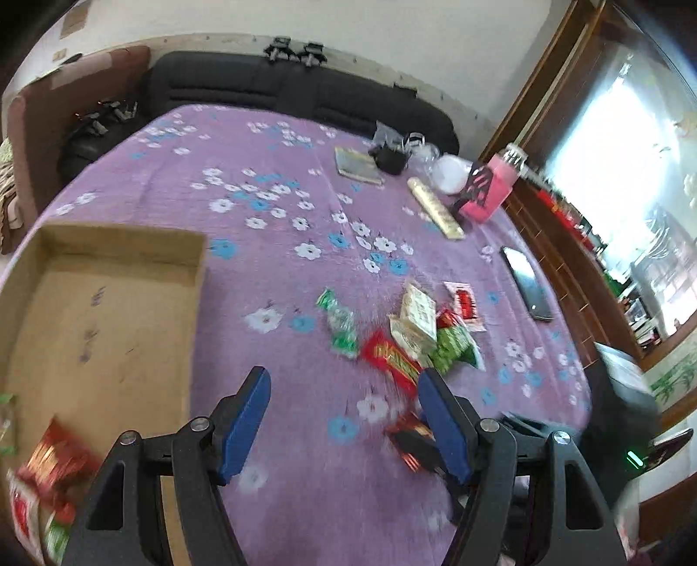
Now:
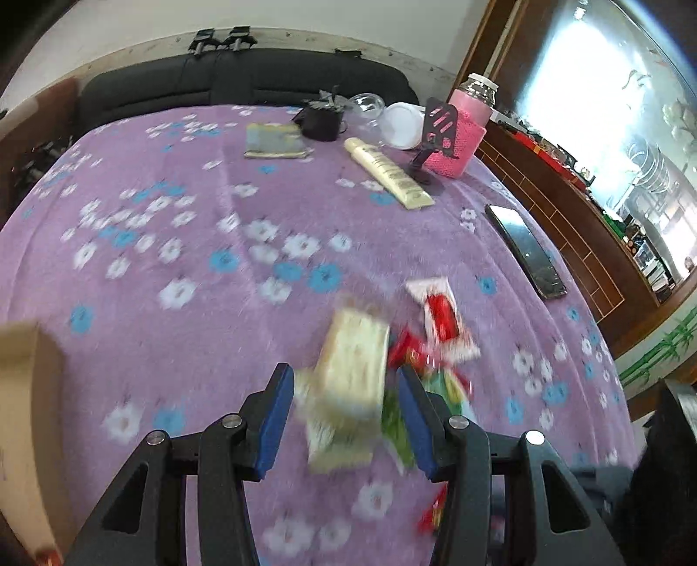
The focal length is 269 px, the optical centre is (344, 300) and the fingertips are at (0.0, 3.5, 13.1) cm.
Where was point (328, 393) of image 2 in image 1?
[411, 319]
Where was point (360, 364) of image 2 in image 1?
[424, 313]
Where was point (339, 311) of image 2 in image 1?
[408, 286]
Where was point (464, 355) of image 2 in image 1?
[477, 330]
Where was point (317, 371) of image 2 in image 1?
[403, 308]
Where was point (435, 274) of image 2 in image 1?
[462, 282]
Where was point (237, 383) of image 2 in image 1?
[351, 311]
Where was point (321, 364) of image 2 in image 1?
[405, 306]
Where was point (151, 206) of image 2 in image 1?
[275, 189]
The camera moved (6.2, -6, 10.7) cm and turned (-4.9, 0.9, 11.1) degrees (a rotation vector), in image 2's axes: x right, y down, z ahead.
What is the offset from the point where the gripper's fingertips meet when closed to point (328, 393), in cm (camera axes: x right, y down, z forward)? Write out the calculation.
Same point in image 1: (411, 319)
Lens distortion: small
Without the rotation = (411, 319) rotated by (4.9, -0.9, -11.1) degrees = (407, 283)
Disparity in y = 283 - 393 = -110 px
Pixels from centre = 283 - 300 = -17 px
Depth = (focal length · move down - pixels from centre · move ahead) / disparity = (269 · (-6) - (-17) · 10.7) / (-110) = (-1614 - (-181.9)) / (-110) = -1432.1 / (-110) = 13.0 cm
Right of the camera ≈ -0.8 cm
Down from the camera ≈ 4.7 cm
Offset = (right, down, depth) - fingertips = (-0.8, 4.7, 13.0) - (0.0, 3.5, 13.1) = (-0.8, 1.2, -0.1) cm
Between the fingers? maybe
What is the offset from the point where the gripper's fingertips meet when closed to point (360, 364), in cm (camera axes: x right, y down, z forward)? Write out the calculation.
Same point in image 1: (424, 313)
Lens distortion: small
Without the rotation = (424, 313) rotated by (4.9, -0.9, -11.1) degrees = (418, 275)
Disparity in y = 275 - 364 = -89 px
Pixels from centre = 275 - 300 = -25 px
Depth = (focal length · move down - pixels from centre · move ahead) / disparity = (269 · (-6) - (-25) · 10.7) / (-89) = (-1614 - (-267.5)) / (-89) = -1346.5 / (-89) = 15.1 cm
Right of the camera = (x - centre x) · depth / focal length = (360 - 344) · 15.1 / 269 = 0.9 cm
Down from the camera = (y - centre y) · depth / focal length = (364 - 300) · 15.1 / 269 = 3.6 cm
Offset = (right, down, depth) - fingertips = (0.9, 3.6, 15.1) - (0.0, 3.5, 13.1) = (0.9, 0.1, 2.0) cm
Between the fingers? no
